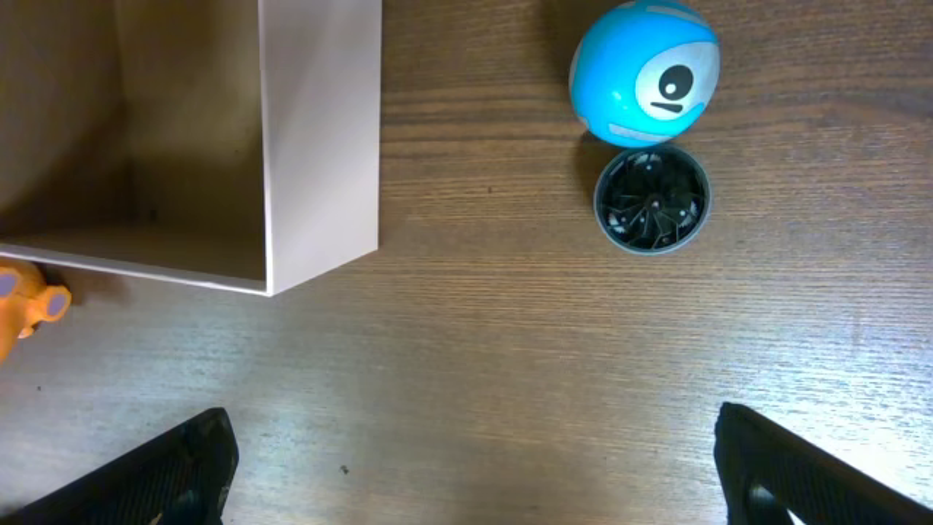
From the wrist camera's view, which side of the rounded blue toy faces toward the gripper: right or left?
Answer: Left.
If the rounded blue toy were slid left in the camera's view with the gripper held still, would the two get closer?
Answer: Yes.
